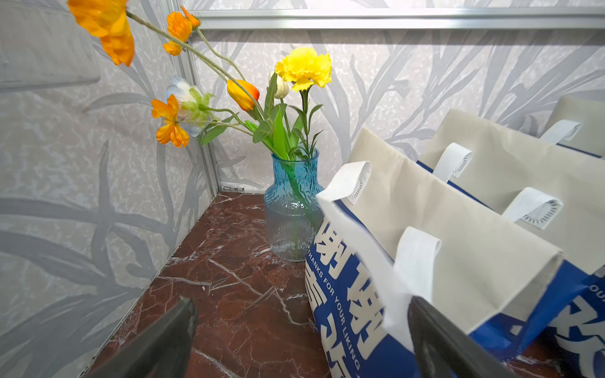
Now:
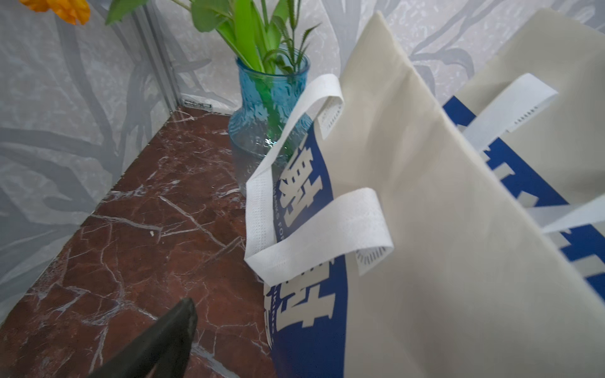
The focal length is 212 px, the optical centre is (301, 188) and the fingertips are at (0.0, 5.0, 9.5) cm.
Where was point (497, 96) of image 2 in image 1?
[440, 157]
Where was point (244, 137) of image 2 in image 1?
[277, 204]
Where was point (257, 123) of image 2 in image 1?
[285, 193]
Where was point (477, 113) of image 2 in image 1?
[433, 168]
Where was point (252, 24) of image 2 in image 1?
[282, 134]
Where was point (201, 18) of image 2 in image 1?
[255, 137]
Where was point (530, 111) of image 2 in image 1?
[463, 163]
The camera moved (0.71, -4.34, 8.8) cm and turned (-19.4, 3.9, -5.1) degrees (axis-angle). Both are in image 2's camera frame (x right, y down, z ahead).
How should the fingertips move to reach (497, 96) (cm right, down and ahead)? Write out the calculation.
Match in image 1: (440, 157)
Lens distortion: small
Without the rotation = (440, 157) rotated by (19.4, -3.9, 5.1) degrees = (439, 93)
Shift in x = 439 - 497 = -58 px
Pixels from centre = 439 - 301 = 138 px
Depth = (focal length * move right - pixels from centre * move ahead) / shift = (212 * 0.71 - 138 * 8.8) / (-58) = (150.52 - 1214.4) / (-58) = -1063.88 / (-58) = 18.3 cm
Right of the camera: about 17.0 cm
Down from the camera: about -7.4 cm
From the fingertips = (right, down, depth) - fingertips = (17.0, -7.4, 18.3) - (0.0, 5.0, 9.5) = (17.0, -12.4, 8.8) cm
Between the fingers? no
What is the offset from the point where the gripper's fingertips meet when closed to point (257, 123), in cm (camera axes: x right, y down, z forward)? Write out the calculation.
Match in image 1: (285, 193)
Lens distortion: small
Without the rotation = (285, 193) rotated by (19.4, -3.9, 5.1) degrees = (272, 116)
Shift in x = 272 - 257 = 15 px
Pixels from centre = 272 - 301 = -29 px
Depth = (focal length * move right - pixels from centre * move ahead) / shift = (212 * 0.71 - (-29) * 8.8) / 15 = (150.52 - (-255.2)) / 15 = 405.72 / 15 = 27.0 cm
Right of the camera: about -5.6 cm
Down from the camera: about -7.7 cm
From the fingertips = (right, down, depth) - fingertips = (-5.6, -7.7, 27.0) - (0.0, 5.0, 9.5) = (-5.6, -12.7, 17.5) cm
Between the fingers? no
